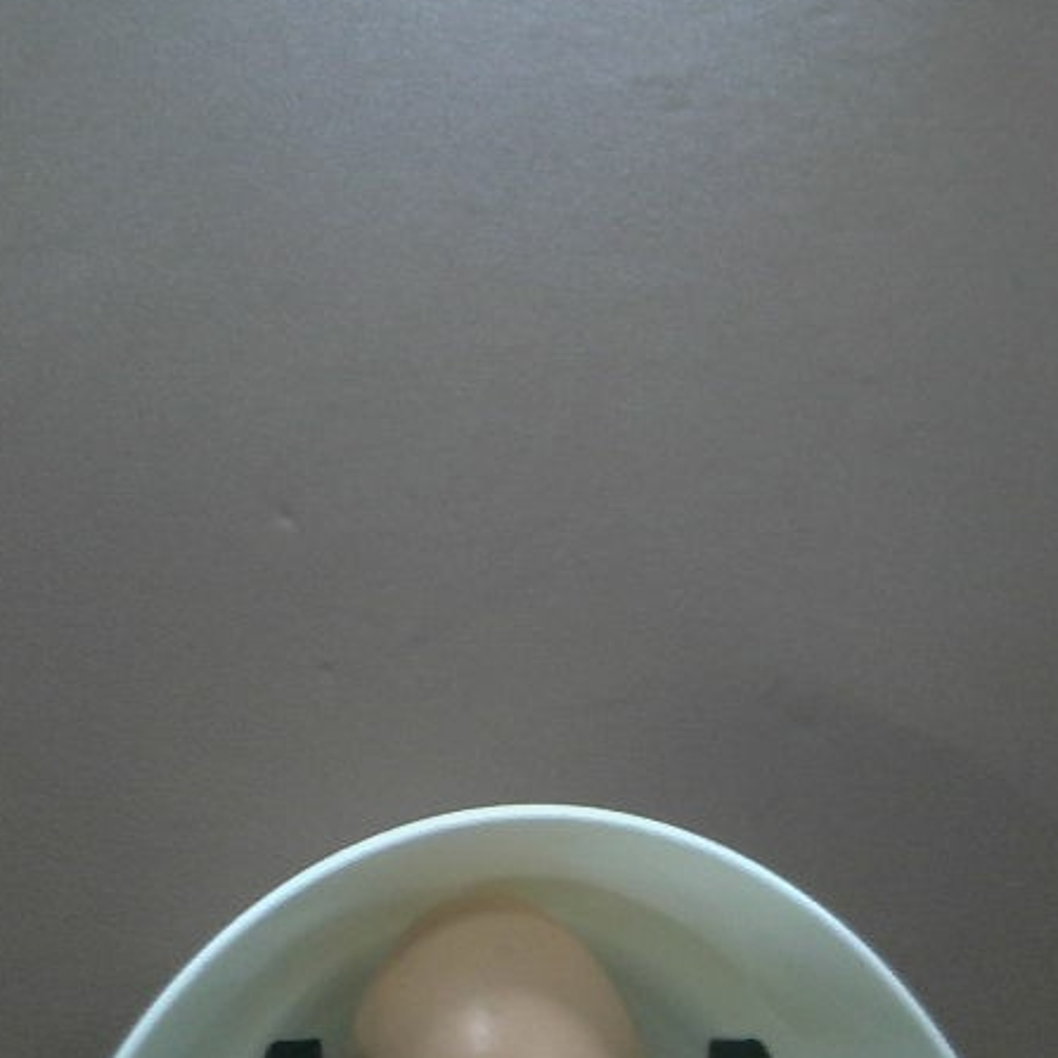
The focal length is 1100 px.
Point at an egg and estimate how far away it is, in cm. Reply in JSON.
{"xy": [488, 981], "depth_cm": 15.4}
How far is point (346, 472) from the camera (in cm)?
20.9
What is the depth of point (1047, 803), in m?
0.20
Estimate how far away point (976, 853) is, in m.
0.19
